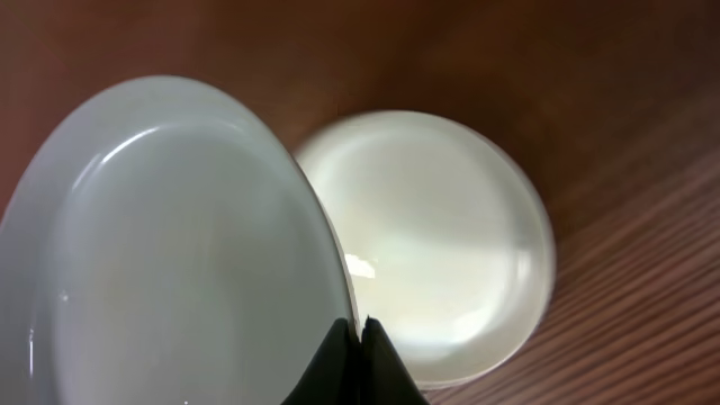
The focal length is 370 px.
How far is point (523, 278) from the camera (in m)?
0.230
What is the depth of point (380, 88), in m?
0.245
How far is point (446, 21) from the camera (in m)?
0.224
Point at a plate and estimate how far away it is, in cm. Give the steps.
Pixel: (429, 196)
Edge pixels: (391, 111), (493, 367)
Size in pixels = sqrt((493 - 391)^2 + (367 - 111)^2) = 276 px
Real size ≈ 18.5 cm
Depth = focal length * real size / size in pixels = 370 * 18.5 / 276 = 24.8 cm
